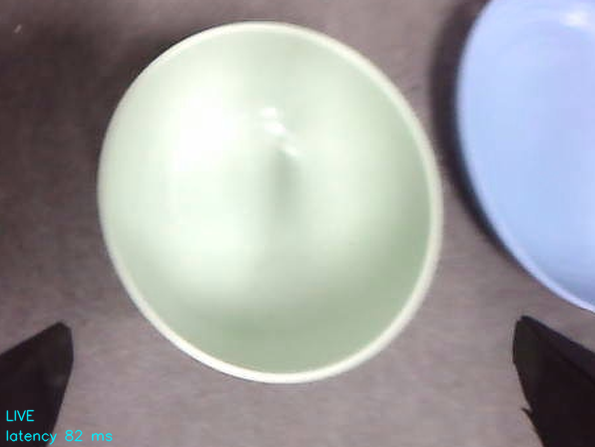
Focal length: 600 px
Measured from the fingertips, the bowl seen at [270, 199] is 6 inches away.
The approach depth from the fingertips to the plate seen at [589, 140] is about 9 inches.
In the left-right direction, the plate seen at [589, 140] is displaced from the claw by 7 inches right.
